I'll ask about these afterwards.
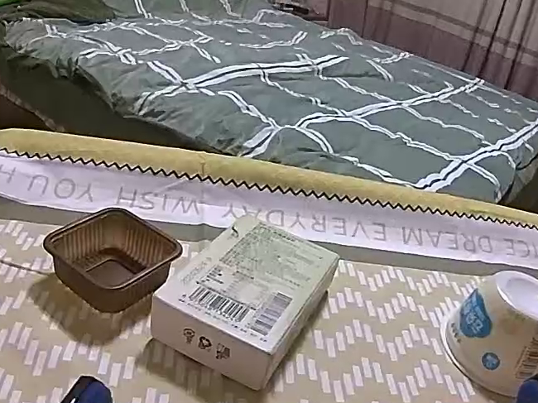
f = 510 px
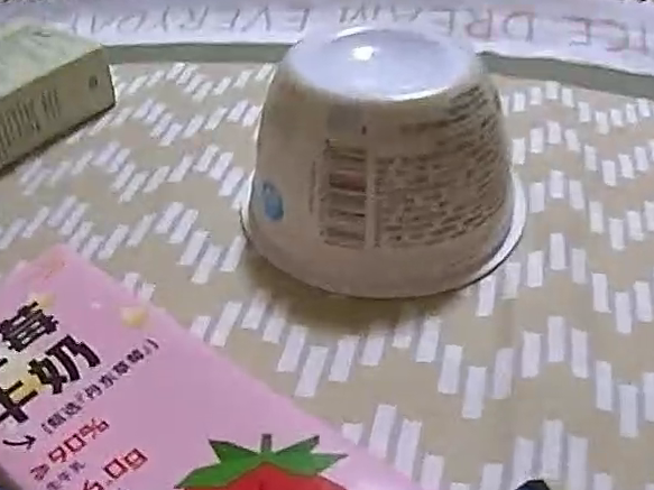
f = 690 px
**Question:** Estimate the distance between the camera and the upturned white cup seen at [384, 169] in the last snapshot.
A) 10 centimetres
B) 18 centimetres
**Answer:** B

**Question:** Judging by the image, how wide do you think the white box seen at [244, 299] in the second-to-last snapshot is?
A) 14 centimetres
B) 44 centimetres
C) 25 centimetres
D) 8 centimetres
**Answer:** D

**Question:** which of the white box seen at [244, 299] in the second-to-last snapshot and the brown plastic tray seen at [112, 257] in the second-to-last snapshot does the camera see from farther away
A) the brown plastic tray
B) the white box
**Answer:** A

